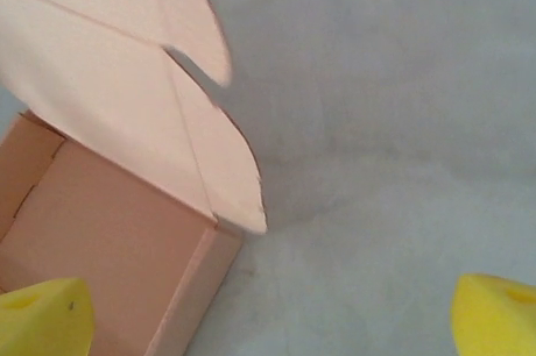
In the pointing direction, the distance still to close between the jaws and the paper box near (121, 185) is 6.7 inches.
With respect to the gripper tips, the lateral displacement of the paper box is 3.5 inches to the left.
